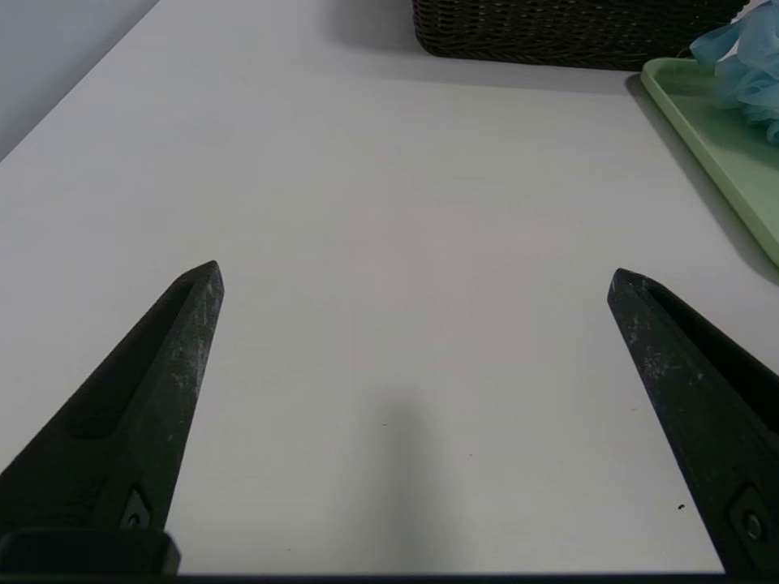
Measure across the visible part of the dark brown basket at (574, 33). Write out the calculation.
Actual size ~ 22.1 cm
Opposite edges: (416, 35), (699, 35)
Size in pixels = 699 - 416 = 283 px
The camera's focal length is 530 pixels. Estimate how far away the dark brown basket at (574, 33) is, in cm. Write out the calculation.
Depth = focal length * actual size / size in pixels = 530 * 22.1 / 283 = 41.4 cm
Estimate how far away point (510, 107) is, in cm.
37.9
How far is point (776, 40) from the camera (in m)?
0.317
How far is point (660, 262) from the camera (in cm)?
26.7
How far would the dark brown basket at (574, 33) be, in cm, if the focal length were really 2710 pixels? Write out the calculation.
Depth = focal length * actual size / size in pixels = 2710 * 22.1 / 283 = 211.6 cm
